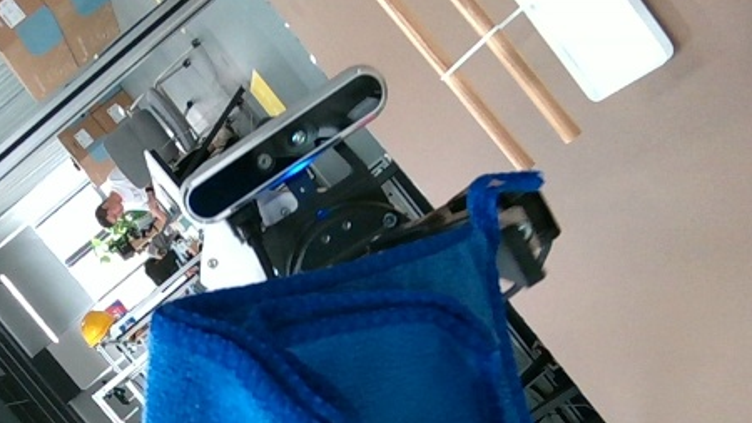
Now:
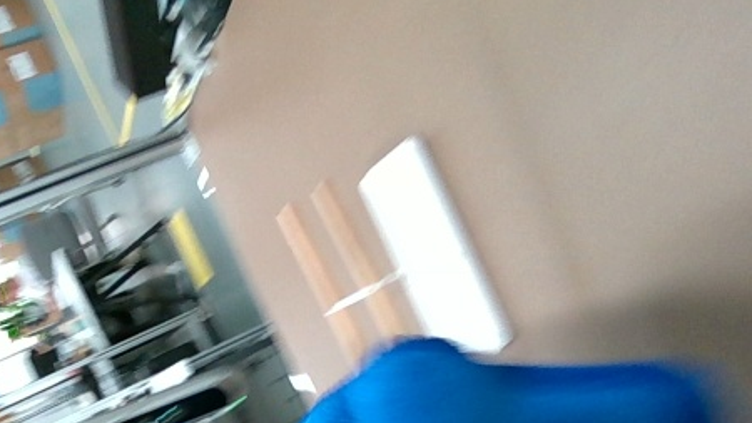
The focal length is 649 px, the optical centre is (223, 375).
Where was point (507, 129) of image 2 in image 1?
out of view
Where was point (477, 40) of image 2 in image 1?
out of view
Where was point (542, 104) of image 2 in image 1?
out of view
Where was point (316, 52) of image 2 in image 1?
out of view
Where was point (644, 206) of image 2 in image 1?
out of view
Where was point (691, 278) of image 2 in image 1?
out of view
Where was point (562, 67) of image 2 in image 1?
out of view
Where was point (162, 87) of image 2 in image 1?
out of view
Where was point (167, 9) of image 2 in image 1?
out of view
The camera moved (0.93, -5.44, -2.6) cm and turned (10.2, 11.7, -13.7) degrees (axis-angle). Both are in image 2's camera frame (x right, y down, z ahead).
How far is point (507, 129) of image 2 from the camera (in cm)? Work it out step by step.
Same point in image 1: out of view, so can't triangulate
Depth by eye ≈ 55.4 cm
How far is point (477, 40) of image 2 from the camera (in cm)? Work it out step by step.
Same point in image 1: out of view, so can't triangulate
Depth by eye ≈ 54.6 cm
